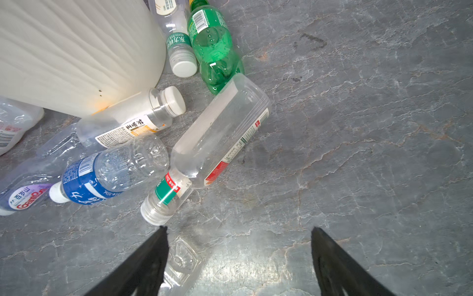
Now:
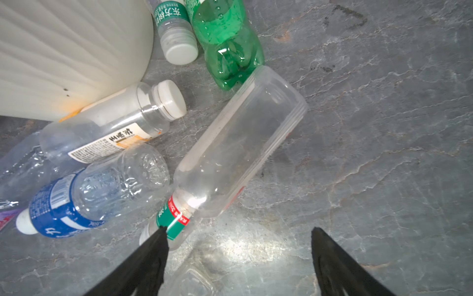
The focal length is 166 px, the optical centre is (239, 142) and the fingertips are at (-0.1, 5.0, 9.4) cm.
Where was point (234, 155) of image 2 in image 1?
[216, 139]
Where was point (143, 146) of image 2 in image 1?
[151, 136]
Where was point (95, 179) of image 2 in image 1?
[113, 155]
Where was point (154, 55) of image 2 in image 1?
[165, 71]
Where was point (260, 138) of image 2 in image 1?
[235, 125]
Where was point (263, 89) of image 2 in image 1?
[241, 91]
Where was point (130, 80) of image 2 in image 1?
[145, 86]
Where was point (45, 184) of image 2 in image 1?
[76, 161]
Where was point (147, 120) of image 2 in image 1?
[155, 114]
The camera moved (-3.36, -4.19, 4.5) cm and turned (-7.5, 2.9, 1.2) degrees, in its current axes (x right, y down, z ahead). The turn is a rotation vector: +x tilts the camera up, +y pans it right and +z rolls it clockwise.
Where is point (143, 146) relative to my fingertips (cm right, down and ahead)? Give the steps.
Match in image 1: (151, 136)
Lens distortion: small
Corrected for the turn = (151, 136) rotated by (7.5, -2.9, -1.2) degrees = (138, 116)
Disparity in y = 116 − 146 = -30 px
Pixels from centre = 116 − 142 = -26 px
Depth = (focal length × move down − pixels from centre × move ahead) / disparity = (166 × (-4.19) − (-26) × 4.5) / (-30) = (-695.54 − (-117)) / (-30) = -578.54 / (-30) = 19.3 cm
Right of the camera = (x − centre x) × depth / focal length = (143 − 239) × 19.3 / 166 = -11.2 cm
Down from the camera = (y − centre y) × depth / focal length = (146 − 142) × 19.3 / 166 = 0.5 cm
Offset = (right, down, depth) − fingertips = (-11.2, 0.5, 19.3) − (-0.1, 5.0, 9.4) = (-11.1, -4.5, 9.9) cm
Between the fingers? no
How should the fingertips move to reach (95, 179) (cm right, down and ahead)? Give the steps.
Match in image 1: (113, 155)
Lens distortion: small
Corrected for the turn = (113, 155) rotated by (7.5, -2.9, -1.2) degrees = (100, 136)
Disparity in y = 136 − 179 = -43 px
Pixels from centre = 136 − 142 = -6 px
Depth = (focal length × move down − pixels from centre × move ahead) / disparity = (166 × (-4.19) − (-6) × 4.5) / (-43) = (-695.54 − (-27)) / (-43) = -668.54 / (-43) = 15.5 cm
Right of the camera ≈ -13.4 cm
Down from the camera ≈ 3.3 cm
Offset = (right, down, depth) − fingertips = (-13.4, 3.3, 15.5) − (-0.1, 5.0, 9.4) = (-13.3, -1.7, 6.1) cm
Between the fingers? no
